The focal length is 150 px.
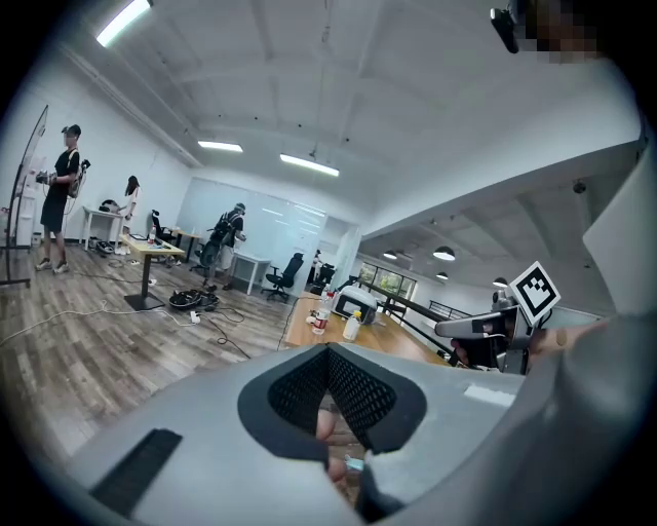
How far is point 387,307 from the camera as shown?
7.043ft

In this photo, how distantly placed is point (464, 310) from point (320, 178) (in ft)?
23.927

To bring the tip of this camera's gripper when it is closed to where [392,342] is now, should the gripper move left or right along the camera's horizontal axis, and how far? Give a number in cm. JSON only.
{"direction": "right", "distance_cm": 41.9}

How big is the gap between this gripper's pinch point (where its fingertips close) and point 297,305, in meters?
1.076

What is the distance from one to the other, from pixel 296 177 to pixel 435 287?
25.552 ft

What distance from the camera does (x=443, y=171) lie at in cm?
150.7

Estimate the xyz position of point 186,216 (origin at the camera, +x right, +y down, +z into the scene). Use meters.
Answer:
(-4.281, -1.483, 3.635)

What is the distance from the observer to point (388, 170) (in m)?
3.101

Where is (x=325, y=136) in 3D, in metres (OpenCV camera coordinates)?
(-0.048, -2.925, 2.934)

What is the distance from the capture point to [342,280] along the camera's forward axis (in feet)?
13.874

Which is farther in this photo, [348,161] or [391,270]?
[391,270]

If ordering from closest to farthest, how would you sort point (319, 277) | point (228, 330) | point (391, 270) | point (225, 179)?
1. point (228, 330)
2. point (225, 179)
3. point (319, 277)
4. point (391, 270)

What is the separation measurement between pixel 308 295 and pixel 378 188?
3889 millimetres

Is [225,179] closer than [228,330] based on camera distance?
No

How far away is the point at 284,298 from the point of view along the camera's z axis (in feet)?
11.818

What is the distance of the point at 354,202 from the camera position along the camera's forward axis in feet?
13.563

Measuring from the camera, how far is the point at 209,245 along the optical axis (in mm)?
2247

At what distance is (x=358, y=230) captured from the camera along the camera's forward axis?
4.193 meters

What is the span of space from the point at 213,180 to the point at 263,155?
1702 mm

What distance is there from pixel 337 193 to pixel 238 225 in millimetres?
2750

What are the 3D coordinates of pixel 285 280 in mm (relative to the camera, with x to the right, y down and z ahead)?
(-957, 359, 3456)

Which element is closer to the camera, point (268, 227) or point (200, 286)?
point (200, 286)

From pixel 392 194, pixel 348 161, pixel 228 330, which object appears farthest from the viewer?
pixel 348 161

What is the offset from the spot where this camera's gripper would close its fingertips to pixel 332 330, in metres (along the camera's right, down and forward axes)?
(0.016, 0.335, 0.778)

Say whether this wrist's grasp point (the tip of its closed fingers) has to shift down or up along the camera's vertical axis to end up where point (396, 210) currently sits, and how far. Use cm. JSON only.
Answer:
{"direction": "up", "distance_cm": 106.3}

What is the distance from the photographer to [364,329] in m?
1.049

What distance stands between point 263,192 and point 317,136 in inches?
80.79
